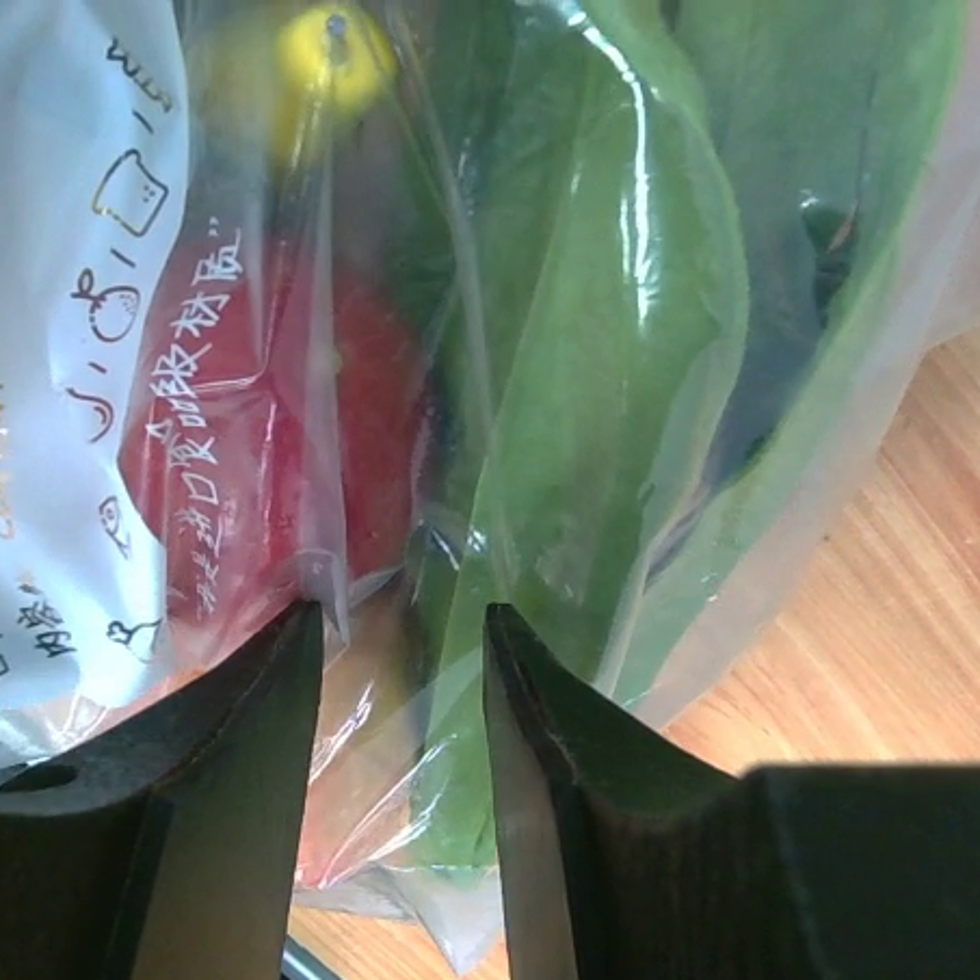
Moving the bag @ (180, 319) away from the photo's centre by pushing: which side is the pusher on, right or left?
right
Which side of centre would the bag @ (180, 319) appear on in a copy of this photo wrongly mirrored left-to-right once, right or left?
right
